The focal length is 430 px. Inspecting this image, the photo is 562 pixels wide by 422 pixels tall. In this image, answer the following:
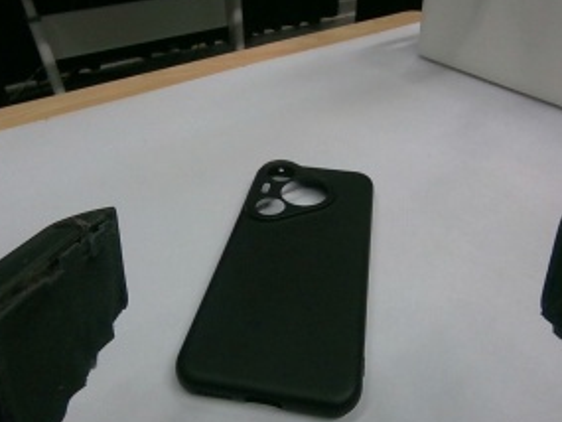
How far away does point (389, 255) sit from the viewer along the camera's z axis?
237mm

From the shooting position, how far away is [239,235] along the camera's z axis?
23.8 centimetres

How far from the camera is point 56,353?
0.221 ft

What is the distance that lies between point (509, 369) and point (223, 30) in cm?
193.3

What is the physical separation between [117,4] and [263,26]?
40.68 inches

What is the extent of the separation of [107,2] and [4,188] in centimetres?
157.6

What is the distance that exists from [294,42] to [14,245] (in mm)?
451

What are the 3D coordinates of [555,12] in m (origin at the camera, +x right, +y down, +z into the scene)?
(0.227, -0.164, 0.344)

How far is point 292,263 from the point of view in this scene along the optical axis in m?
0.220

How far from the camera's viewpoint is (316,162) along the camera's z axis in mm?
312

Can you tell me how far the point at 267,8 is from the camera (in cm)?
237.1

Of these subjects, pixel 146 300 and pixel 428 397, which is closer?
pixel 428 397

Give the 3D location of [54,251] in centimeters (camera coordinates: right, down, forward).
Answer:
(-3.7, 0.7, 7.0)

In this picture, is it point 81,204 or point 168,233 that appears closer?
point 168,233

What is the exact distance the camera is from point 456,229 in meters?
0.252

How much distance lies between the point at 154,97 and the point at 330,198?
0.750ft

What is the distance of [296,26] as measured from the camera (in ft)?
8.295

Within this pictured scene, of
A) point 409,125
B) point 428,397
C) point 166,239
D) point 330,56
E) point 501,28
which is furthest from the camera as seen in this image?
point 330,56

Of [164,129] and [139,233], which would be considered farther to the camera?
[164,129]

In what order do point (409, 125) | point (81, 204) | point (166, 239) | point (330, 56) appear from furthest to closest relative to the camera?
point (330, 56)
point (409, 125)
point (81, 204)
point (166, 239)

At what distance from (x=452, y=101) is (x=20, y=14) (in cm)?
164.4

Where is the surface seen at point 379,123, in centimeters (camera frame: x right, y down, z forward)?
(8.3, -7.4, 35.7)

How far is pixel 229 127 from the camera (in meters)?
0.356
